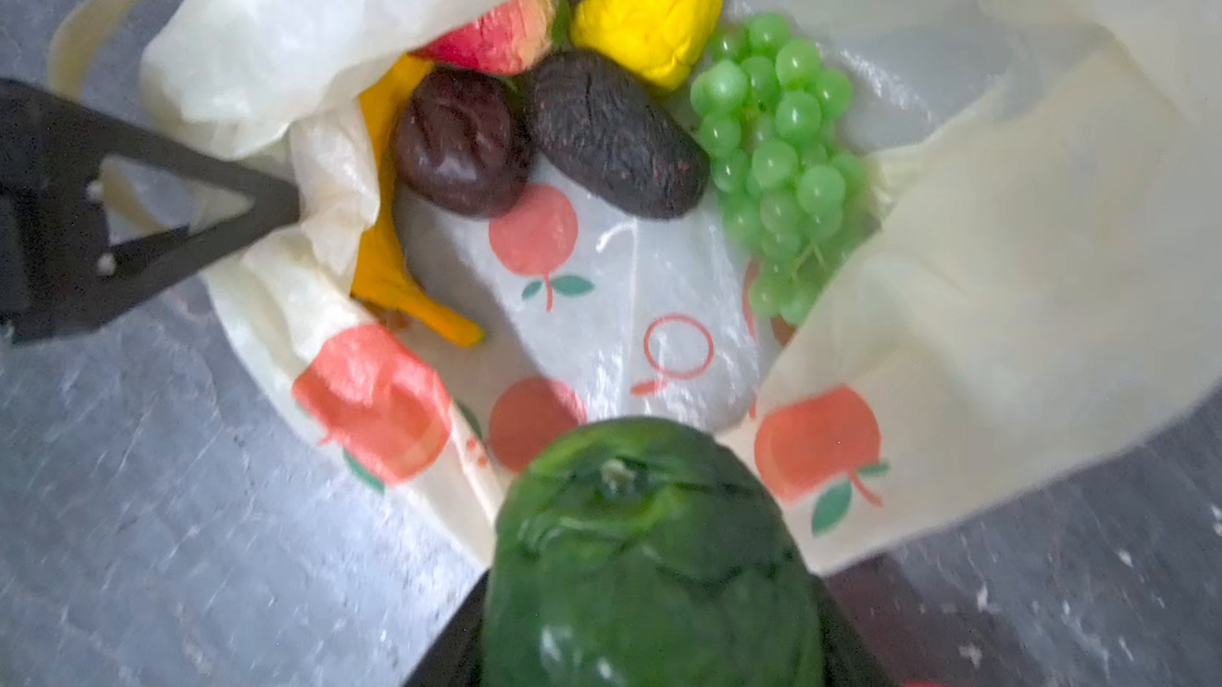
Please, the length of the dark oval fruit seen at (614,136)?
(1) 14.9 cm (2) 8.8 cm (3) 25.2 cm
2
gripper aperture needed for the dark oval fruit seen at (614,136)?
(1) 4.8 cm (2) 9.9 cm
1
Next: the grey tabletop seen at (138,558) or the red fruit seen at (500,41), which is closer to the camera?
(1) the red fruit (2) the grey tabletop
1
